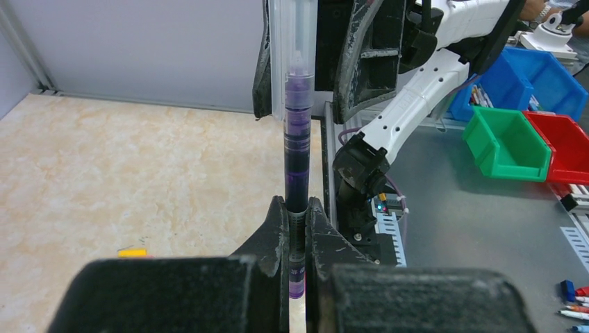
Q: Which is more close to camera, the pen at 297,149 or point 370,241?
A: I'd say the pen at 297,149.
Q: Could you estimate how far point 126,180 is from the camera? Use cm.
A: I'd estimate 57.2 cm.
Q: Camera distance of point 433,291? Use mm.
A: I'd say 32 mm.
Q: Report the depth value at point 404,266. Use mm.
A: About 507 mm.
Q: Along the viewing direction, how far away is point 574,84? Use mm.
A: 770 mm or so.
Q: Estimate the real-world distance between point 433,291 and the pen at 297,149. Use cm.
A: Around 8.0 cm.
